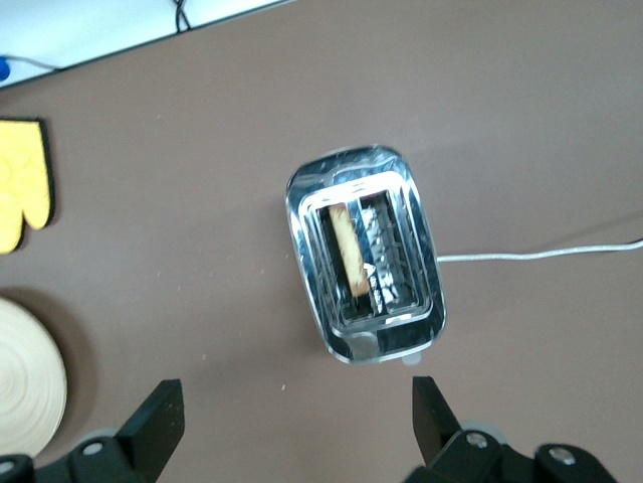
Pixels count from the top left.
Q1. What is the true 3D distance from the toaster at pixel x=367, y=266 to the bread at pixel x=347, y=253, in centimeters? A rough figure will do. Just the number.
A1. 3

Q2. What is the true 3D distance from the spot at x=276, y=458 to the spot at x=266, y=153, in centimeters? A rough figure will do. Just the number.
A2. 51

Q3. What is the true 3D distance from the spot at x=377, y=405 to the spot at x=438, y=313, in centimeters? A rough figure will do. Just the number.
A3. 27

Q4. What is the true 3D distance from the spot at x=3, y=274 to the spot at x=609, y=128, in centimeters? A rough figure will do. Just the number.
A4. 102

